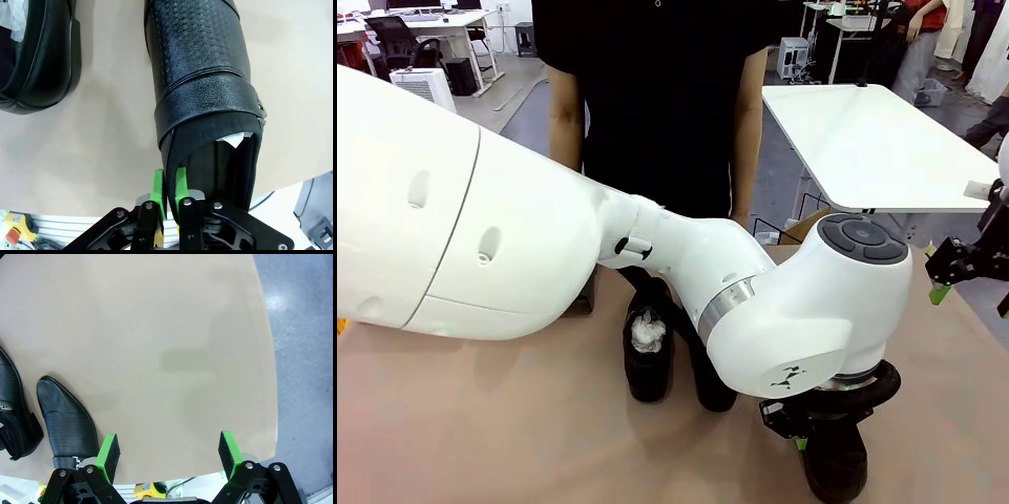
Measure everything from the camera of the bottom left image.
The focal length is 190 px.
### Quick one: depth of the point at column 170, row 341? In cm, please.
Depth: 27.3 cm.

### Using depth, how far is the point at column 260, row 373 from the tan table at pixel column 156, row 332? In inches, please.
It comes to 6.9 in.

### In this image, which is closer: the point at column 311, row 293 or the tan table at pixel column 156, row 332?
That's the tan table at pixel column 156, row 332.

